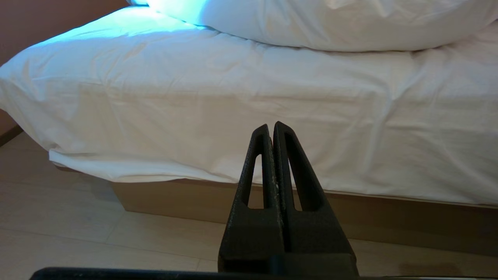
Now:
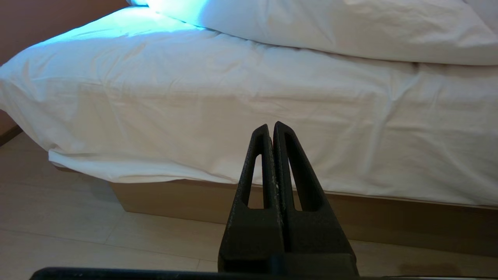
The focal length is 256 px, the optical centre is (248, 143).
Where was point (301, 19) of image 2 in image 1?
[301, 18]
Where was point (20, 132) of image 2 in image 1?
[21, 132]
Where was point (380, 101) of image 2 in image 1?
[380, 100]
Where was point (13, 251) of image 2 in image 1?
[14, 250]
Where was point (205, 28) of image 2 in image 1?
[206, 27]
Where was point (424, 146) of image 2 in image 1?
[424, 145]
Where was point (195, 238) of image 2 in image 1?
[195, 238]
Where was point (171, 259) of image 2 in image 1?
[172, 258]
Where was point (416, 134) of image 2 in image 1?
[415, 133]
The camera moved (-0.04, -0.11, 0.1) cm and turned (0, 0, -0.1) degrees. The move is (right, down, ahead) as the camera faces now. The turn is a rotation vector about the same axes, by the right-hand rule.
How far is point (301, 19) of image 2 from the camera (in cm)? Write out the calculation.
Same point in image 1: (301, 18)
Lens distortion: small
Without the rotation = (301, 18) rotated by (0, 0, 0.1) degrees = (301, 18)
Shift in y = 18 - 19 = -1 px, too small to triangulate
Depth ≈ 46.8 cm
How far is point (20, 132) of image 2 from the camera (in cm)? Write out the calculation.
Same point in image 1: (21, 132)
Lens distortion: small
Without the rotation = (21, 132) rotated by (0, 0, 0.1) degrees = (21, 132)
Shift in x = 21 - 20 = 1 px, too small to triangulate
Depth ≈ 136.9 cm
